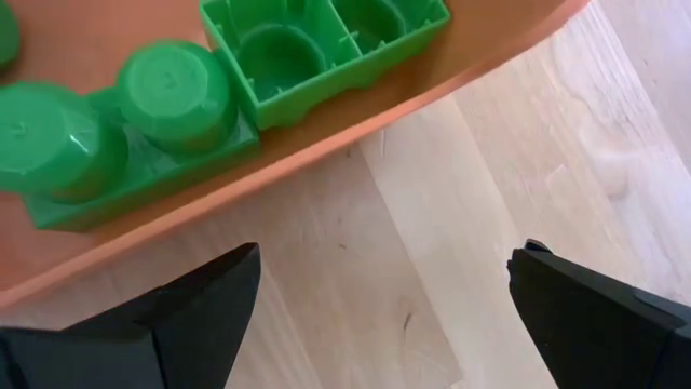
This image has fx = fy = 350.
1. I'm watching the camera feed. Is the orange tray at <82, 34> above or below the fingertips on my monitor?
Above.
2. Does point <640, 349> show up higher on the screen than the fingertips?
No.
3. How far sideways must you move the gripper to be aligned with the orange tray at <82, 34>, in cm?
10.0 cm left.
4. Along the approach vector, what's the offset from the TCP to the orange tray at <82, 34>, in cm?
3.3 cm.
